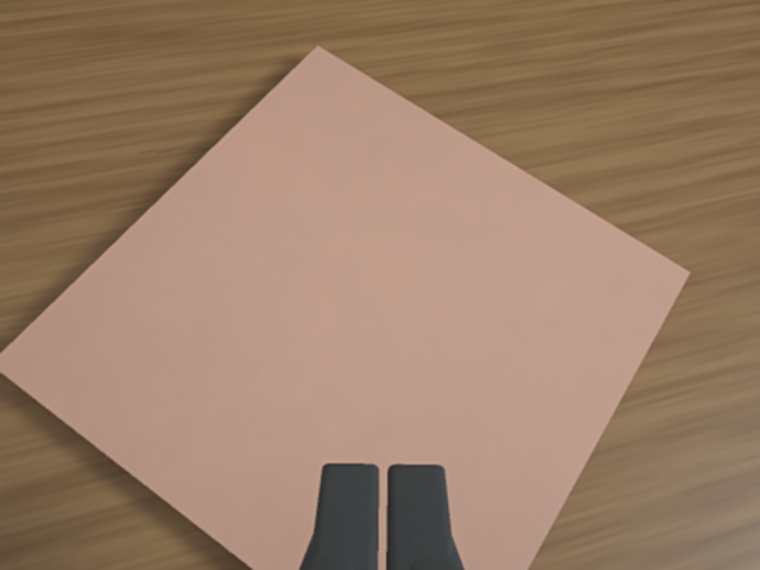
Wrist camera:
Is the gripper's aim off the point at <127, 38> by no more than 50 millimeters? True or false? -> false
The point at <719, 557> right of the gripper? True or false? -> true
What is the vertical displacement of the point at <176, 152> from the gripper axis in the tool frame, in mm? Answer in a sentence. -> The up/down move of the end effector in its own frame that lines it up with the point at <176, 152> is 21 millimeters up.
aim check on the tile, tolerance 20 millimeters
True or false? -> true
Which way to the point at <176, 152> from the tool tip, left or right? Answer in a sentence. -> Relative to the end effector, the point at <176, 152> falls on the left.
Vertically, in the tool's frame, how far is it from the tool tip's line to the point at <719, 557>, in mm? Answer in a sentence. -> Relative to where the jaws point in the wrist view, the point at <719, 557> is 44 millimeters down.
